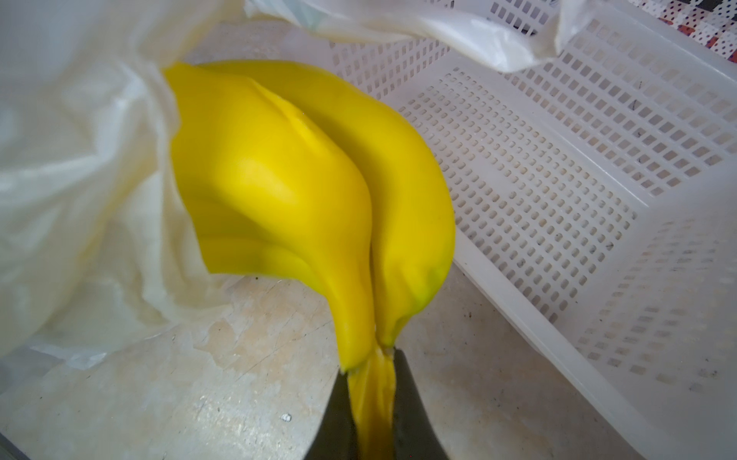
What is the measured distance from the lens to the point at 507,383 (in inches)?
8.58

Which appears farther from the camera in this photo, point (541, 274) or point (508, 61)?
point (541, 274)

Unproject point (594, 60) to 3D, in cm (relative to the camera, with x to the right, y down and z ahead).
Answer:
(21.6, -15.0, 24.8)

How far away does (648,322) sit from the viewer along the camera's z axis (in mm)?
182

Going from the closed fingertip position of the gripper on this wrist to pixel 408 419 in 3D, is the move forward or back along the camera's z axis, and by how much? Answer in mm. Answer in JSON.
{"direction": "back", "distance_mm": 31}

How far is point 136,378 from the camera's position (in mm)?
215

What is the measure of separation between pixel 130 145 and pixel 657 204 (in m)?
0.41

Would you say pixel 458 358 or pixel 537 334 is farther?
pixel 458 358

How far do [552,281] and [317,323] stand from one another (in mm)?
225

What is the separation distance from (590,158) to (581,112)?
0.161 feet

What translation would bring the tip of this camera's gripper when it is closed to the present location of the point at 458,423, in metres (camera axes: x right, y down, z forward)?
(0.069, 0.097, 0.112)

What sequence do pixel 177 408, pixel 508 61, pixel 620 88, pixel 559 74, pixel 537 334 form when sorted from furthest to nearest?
1. pixel 559 74
2. pixel 620 88
3. pixel 177 408
4. pixel 537 334
5. pixel 508 61

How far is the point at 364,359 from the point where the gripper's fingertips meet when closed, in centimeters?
2.1

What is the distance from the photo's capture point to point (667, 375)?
14.5 centimetres

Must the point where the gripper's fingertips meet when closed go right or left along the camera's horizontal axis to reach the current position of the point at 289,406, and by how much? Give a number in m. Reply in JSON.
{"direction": "left", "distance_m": 0.067}

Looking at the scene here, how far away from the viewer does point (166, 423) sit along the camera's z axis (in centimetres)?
20.4

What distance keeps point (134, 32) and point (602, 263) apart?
0.34m

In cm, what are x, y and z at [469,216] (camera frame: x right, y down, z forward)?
(10.3, -1.0, 26.9)

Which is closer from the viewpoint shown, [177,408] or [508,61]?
[508,61]

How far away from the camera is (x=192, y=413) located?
0.21 m

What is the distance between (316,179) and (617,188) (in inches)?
13.98

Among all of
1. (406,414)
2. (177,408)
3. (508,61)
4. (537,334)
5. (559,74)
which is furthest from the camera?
(559,74)

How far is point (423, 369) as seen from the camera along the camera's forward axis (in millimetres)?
220

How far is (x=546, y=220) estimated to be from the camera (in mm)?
269

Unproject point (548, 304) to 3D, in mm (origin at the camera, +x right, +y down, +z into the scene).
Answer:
(165, 68, 240)

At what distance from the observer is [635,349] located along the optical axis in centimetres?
17.2

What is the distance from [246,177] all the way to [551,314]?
27.5 centimetres
